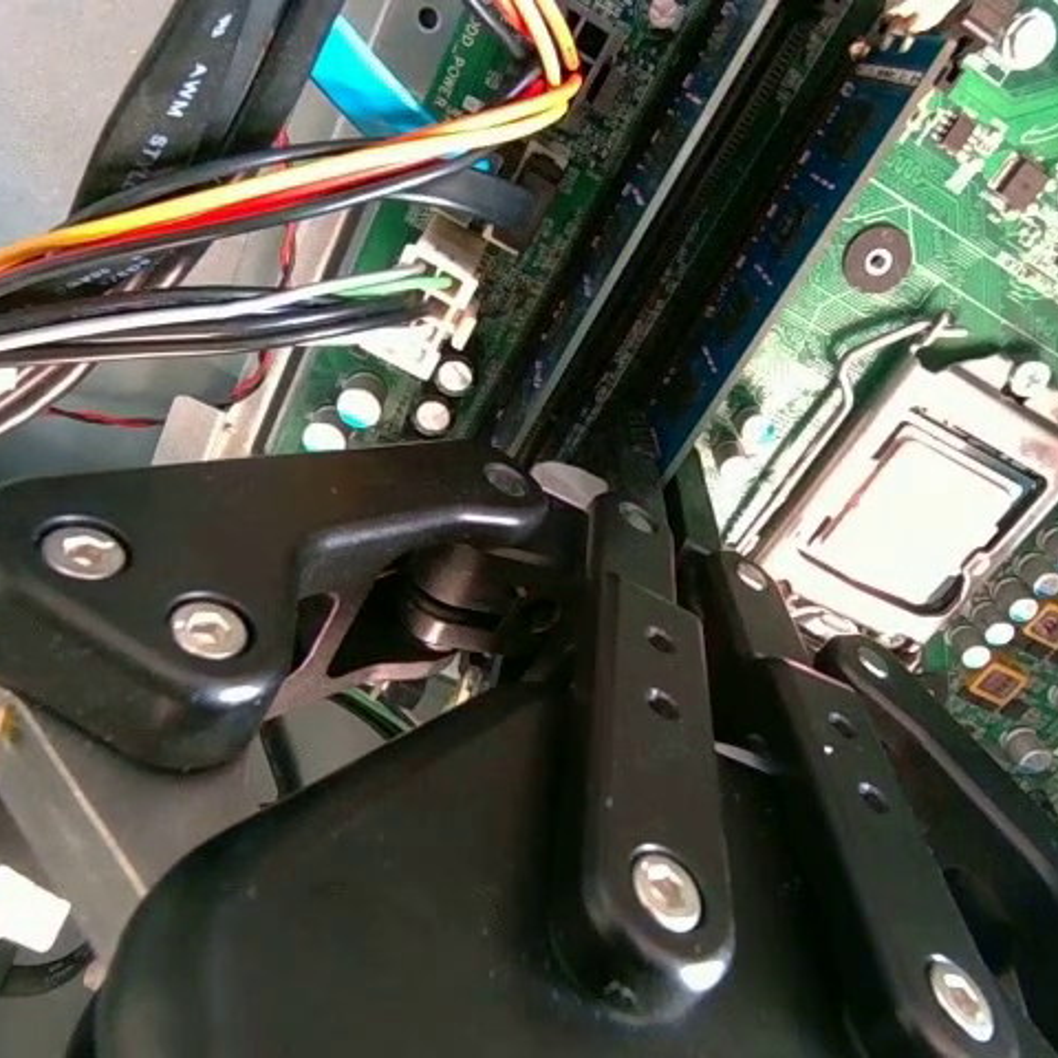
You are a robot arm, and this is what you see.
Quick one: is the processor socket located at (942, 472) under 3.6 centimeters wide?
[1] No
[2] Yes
[1]
